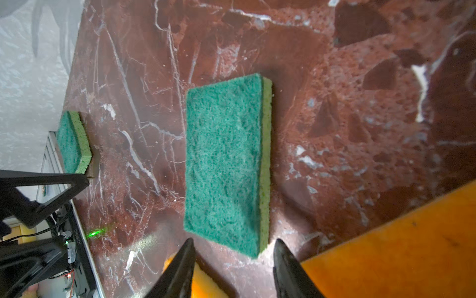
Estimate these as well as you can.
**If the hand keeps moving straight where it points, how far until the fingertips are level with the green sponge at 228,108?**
The axial distance from the jaws to the green sponge at 228,108 is 6.1 centimetres.

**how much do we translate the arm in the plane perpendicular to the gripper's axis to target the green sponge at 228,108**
Pointing the fingers straight at the green sponge at 228,108 calls for a shift of 0.0 centimetres to the left and 5.8 centimetres up.

